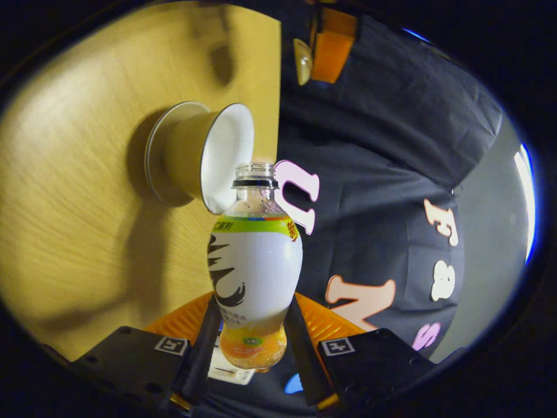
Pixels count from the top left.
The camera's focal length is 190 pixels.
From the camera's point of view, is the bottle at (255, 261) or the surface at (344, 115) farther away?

surface at (344, 115)

